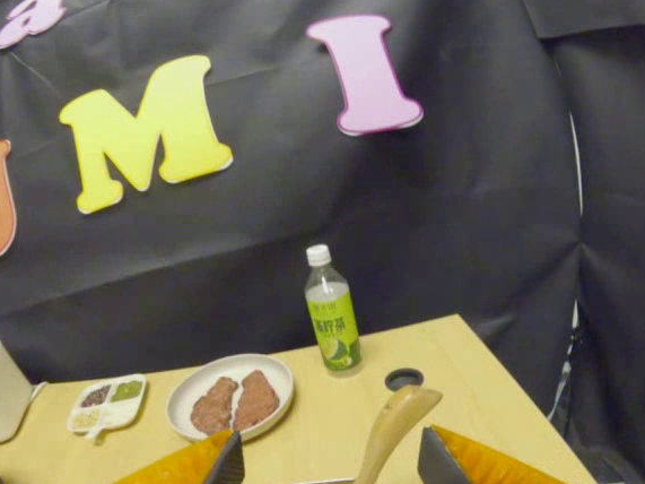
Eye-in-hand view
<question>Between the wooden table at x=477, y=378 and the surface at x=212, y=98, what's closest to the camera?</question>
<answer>wooden table at x=477, y=378</answer>
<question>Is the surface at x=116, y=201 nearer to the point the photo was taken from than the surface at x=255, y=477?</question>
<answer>No</answer>
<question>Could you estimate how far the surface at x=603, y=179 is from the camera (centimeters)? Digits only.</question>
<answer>59.4</answer>
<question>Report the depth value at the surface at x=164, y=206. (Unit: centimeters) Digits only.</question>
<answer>67.2</answer>
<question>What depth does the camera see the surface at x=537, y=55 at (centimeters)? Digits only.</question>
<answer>62.5</answer>
